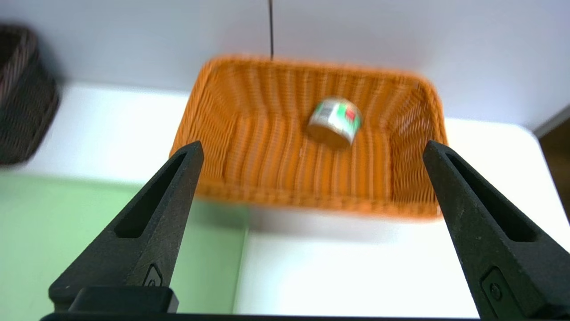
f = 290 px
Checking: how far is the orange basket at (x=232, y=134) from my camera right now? Approximately 411 mm
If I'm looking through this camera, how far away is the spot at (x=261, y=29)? Approximately 346 mm
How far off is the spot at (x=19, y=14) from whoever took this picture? Approximately 362 mm
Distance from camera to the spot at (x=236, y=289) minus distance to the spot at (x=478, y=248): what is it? Approximately 241 mm
